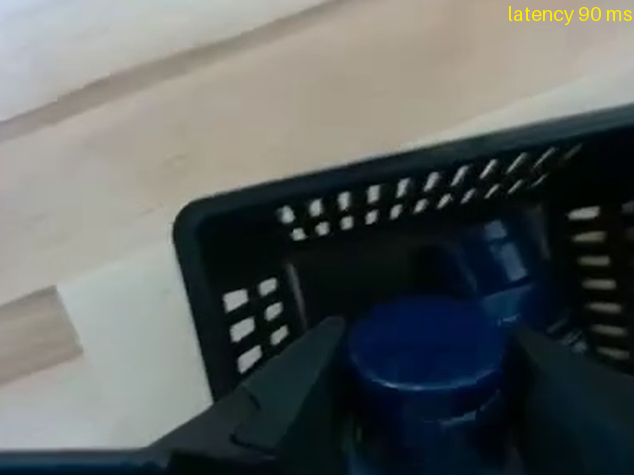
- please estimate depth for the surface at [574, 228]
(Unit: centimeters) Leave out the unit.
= 17.2
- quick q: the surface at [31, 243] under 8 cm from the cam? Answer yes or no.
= no
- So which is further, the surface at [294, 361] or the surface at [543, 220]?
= surface at [543, 220]
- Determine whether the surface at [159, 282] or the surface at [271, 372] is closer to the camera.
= surface at [271, 372]
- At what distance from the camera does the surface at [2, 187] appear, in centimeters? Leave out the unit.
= 18.8
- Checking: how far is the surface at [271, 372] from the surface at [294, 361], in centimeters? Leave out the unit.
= 0.5
